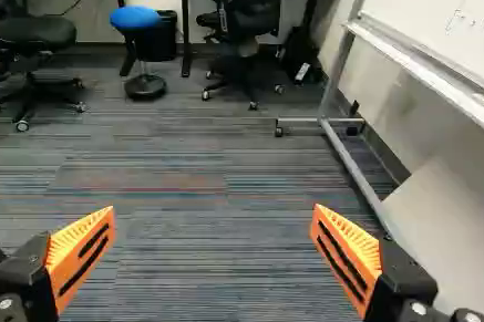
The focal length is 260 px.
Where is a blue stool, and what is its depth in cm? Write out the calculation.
Location: (136, 22)
Edge pixels: (135, 5), (142, 99)
Apparent span = √((142 − 135)² + (99 − 5)²) = 94 px
True span ≈ 60.5 cm
Depth = focal length × true span / apparent span = 260 × 60.5 / 94 = 167.3 cm
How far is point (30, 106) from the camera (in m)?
1.904
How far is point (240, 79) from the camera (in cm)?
213.1
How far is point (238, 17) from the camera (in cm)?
162.3
